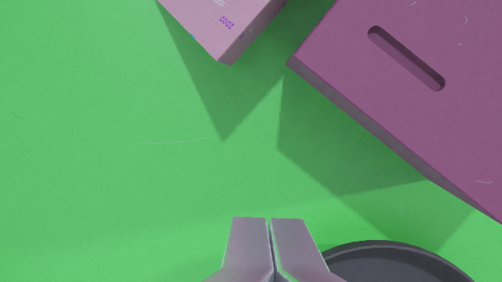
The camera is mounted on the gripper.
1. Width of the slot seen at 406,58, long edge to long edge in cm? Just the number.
0.5
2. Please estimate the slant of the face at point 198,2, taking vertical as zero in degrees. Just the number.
33
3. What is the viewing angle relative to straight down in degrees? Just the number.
6
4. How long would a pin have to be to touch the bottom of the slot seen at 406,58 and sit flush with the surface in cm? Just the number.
0.4
